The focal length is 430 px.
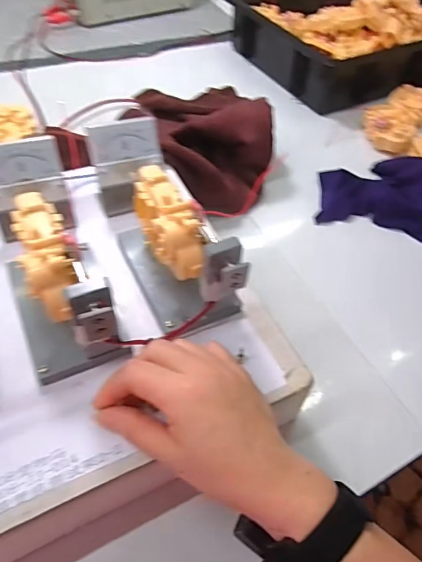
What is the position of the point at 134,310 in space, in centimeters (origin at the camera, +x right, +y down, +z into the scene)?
(-6.3, 2.5, 36.1)

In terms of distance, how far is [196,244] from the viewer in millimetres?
318

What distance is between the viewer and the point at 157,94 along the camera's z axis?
668 mm

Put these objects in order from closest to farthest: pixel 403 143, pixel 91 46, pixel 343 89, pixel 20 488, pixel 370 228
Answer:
pixel 20 488 < pixel 370 228 < pixel 403 143 < pixel 343 89 < pixel 91 46

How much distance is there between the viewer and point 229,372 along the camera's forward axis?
29.1cm

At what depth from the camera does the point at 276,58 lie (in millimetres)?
742

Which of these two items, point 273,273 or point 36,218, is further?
point 273,273

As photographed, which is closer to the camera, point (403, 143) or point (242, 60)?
point (403, 143)

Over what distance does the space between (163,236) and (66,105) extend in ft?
1.500

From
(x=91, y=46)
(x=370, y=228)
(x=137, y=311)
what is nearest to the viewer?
(x=137, y=311)

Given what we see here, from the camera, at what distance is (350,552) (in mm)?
239

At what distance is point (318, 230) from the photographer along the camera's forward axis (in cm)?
53.5

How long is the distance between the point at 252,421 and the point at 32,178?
0.901 feet

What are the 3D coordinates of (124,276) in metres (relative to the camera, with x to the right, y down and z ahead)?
(-0.075, -0.003, 0.384)

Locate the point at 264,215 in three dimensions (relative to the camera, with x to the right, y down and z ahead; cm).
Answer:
(6.8, -8.3, 54.4)

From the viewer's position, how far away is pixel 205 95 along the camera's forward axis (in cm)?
69.4

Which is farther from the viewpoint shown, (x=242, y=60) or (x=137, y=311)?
(x=242, y=60)

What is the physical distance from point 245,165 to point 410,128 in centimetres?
29.9

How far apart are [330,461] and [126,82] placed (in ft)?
2.149

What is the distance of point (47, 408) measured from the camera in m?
0.304

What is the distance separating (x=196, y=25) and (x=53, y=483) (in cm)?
90.6

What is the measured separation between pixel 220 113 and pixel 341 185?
18.4 cm

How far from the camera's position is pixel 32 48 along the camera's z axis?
2.513ft
